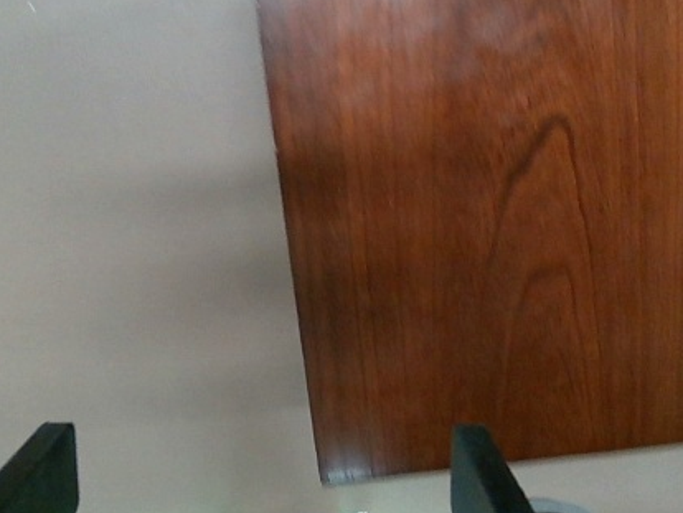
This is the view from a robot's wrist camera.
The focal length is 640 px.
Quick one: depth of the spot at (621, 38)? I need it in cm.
34.0 cm

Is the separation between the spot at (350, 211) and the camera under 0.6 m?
yep

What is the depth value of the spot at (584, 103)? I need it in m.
0.351 m

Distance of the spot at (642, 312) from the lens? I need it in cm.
40.0 cm

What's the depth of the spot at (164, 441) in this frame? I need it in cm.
66.1 cm

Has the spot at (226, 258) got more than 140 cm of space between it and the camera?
nope

